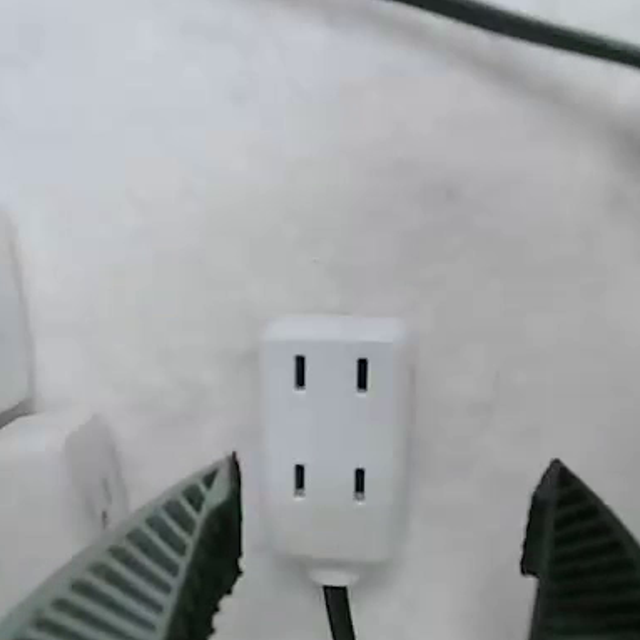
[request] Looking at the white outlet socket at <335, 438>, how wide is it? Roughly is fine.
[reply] ~3 centimeters.
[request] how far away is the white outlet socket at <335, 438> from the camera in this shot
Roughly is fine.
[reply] ~14 centimeters.
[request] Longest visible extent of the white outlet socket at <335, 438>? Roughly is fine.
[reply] ~5 centimeters.
